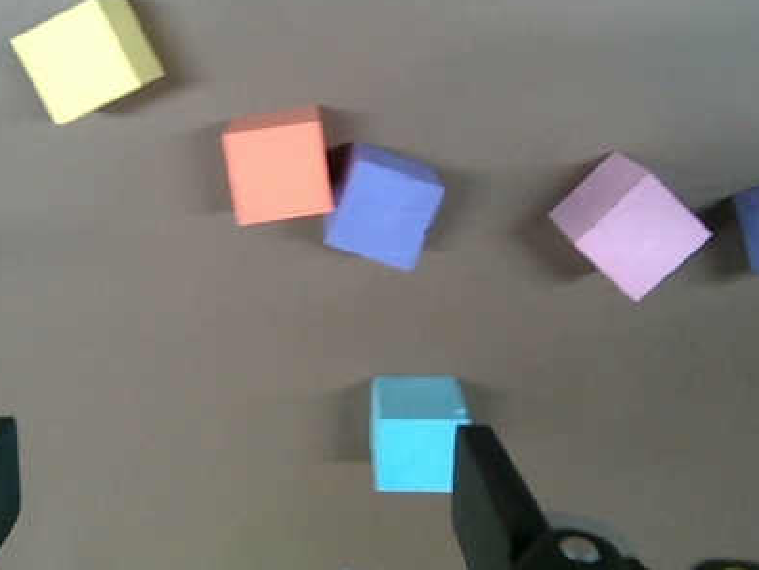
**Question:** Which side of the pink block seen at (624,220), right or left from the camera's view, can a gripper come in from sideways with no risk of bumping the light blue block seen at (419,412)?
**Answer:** right

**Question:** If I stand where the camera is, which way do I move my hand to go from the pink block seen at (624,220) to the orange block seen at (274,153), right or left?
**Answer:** left

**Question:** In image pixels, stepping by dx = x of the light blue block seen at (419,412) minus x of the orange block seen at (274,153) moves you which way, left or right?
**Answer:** right

